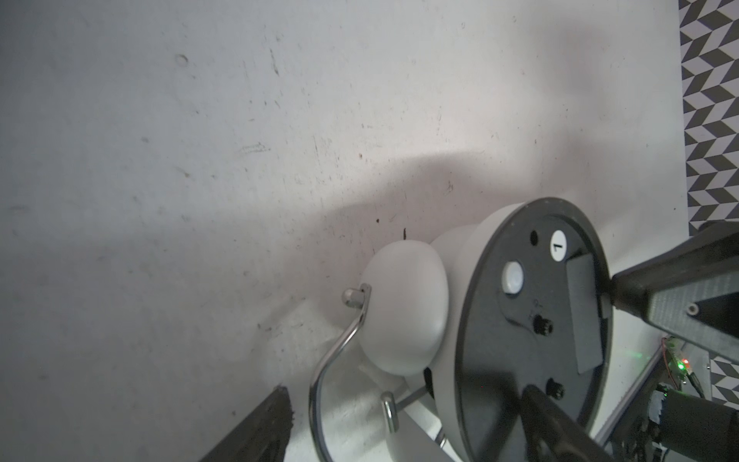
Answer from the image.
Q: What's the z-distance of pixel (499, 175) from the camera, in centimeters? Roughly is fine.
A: The camera is 18 centimeters from pixel (499, 175).
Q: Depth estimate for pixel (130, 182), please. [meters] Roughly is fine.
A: 0.08 meters, roughly.
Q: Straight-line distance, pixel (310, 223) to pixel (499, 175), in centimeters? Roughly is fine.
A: Looks like 14 centimeters.
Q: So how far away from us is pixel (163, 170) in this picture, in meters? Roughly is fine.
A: Looks like 0.09 meters.
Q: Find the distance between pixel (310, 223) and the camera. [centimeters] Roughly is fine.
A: Pixel (310, 223) sits about 11 centimeters away.
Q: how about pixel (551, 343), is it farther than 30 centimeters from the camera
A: nope
